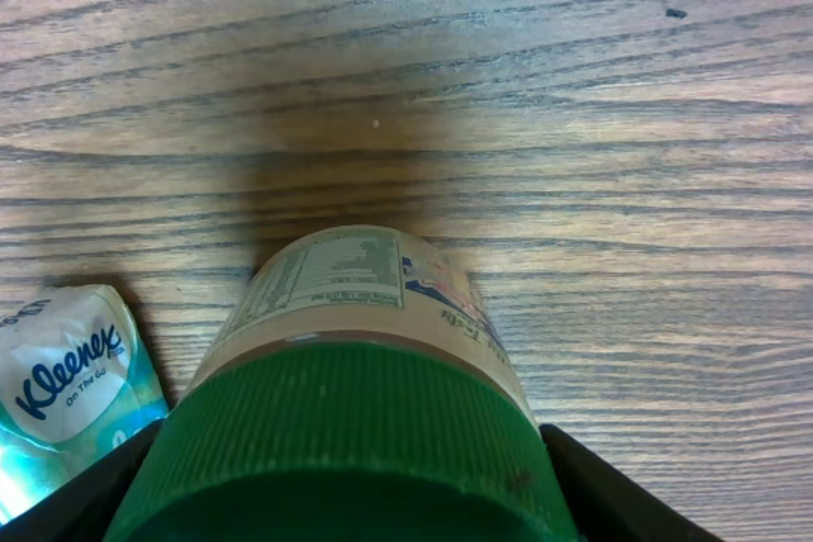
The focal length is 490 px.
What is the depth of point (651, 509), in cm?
6.2
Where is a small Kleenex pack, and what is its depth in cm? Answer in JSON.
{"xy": [15, 407], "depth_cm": 9.6}
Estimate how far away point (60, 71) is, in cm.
11.4
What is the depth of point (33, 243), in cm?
13.0
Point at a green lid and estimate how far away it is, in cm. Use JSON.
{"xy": [347, 441], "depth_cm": 5.8}
